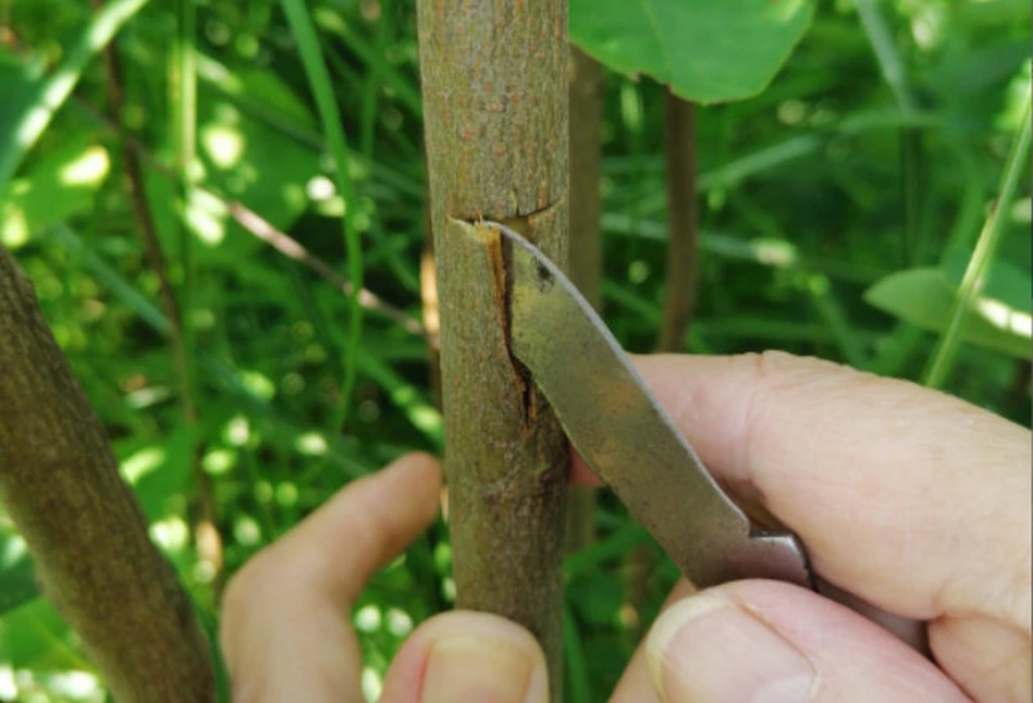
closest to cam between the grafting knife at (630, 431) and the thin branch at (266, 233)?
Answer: grafting knife
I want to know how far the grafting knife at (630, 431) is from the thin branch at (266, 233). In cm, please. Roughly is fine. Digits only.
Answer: 12
